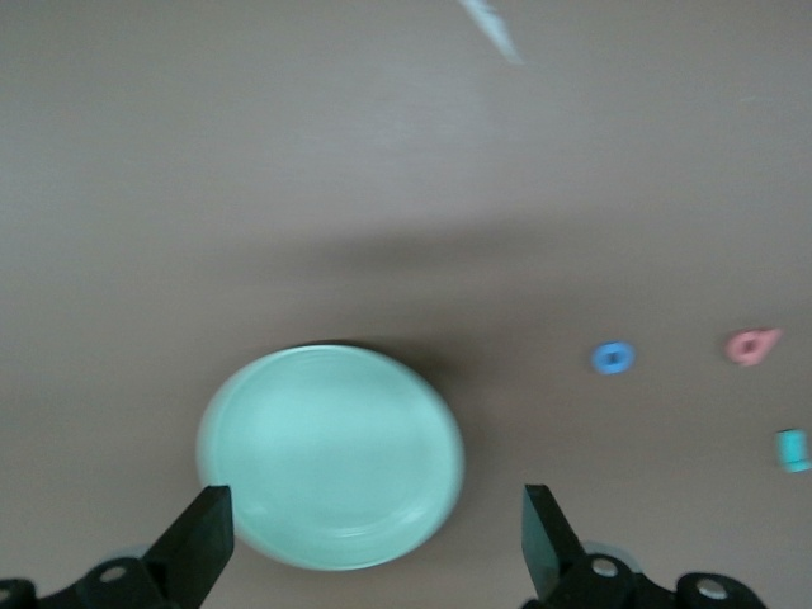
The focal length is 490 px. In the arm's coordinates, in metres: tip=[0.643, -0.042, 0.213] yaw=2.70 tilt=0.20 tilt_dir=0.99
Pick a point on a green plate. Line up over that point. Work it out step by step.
Green plate: pixel (334, 444)
Spot straight below the gripper: (403, 310)
Gap right in the image ≈ -0.059 m
Gap up in the image ≈ -0.111 m
Image right, in the arm's axes = (cos(yaw), sin(yaw)) = (cos(2.70), sin(2.70)) = (-0.904, 0.427)
Image up, in the arm's axes = (-sin(yaw), cos(yaw)) = (-0.427, -0.904)
Move = gap right * image right + gap up * image up = -0.059 * (-0.904, 0.427) + (-0.111) * (-0.427, -0.904) = (0.101, 0.075) m
New position = tip + move = (0.643, -0.042) + (0.101, 0.075) = (0.744, 0.033) m
Length of the move = sqrt(0.101^2 + 0.075^2) = 0.126 m
Already lined up (within 0.02 m)? 0.126 >= 0.02, so no
